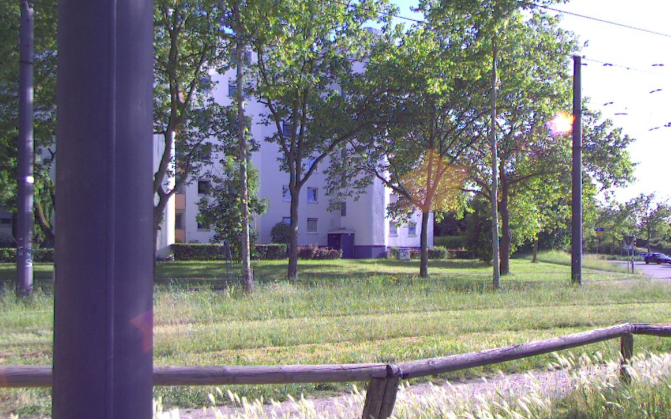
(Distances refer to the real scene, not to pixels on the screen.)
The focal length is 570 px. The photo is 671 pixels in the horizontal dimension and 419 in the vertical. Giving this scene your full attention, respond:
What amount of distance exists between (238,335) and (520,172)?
30310 mm

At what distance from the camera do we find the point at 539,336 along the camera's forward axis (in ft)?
25.1

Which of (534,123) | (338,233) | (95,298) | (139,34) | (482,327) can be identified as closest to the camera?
(139,34)

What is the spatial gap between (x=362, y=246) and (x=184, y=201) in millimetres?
16247

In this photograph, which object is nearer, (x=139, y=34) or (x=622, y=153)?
(x=139, y=34)

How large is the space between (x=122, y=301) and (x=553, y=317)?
8331 mm

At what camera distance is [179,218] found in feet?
152

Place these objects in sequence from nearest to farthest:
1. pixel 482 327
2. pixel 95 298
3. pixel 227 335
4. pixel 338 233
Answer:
pixel 227 335 → pixel 482 327 → pixel 95 298 → pixel 338 233

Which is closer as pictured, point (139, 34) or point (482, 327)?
point (139, 34)

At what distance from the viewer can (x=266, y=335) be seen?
8.25 metres

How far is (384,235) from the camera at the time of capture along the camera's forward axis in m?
52.9

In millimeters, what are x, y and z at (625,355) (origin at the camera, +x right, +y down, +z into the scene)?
(3832, 1861, 7467)

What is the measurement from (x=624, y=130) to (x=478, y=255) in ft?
63.9

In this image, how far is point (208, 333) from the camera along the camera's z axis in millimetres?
8201

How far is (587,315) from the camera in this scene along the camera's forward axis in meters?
11.1

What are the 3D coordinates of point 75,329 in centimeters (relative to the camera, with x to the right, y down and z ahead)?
(-408, 182, 879)

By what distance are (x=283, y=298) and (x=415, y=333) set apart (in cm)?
459

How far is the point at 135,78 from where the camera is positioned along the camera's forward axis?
1.95 meters

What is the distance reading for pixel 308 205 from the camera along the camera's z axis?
52.9 meters

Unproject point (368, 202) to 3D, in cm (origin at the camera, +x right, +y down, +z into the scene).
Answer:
(300, -57, 5184)

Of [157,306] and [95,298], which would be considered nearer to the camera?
[157,306]

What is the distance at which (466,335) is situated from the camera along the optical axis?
337 inches

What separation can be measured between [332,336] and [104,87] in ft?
23.1
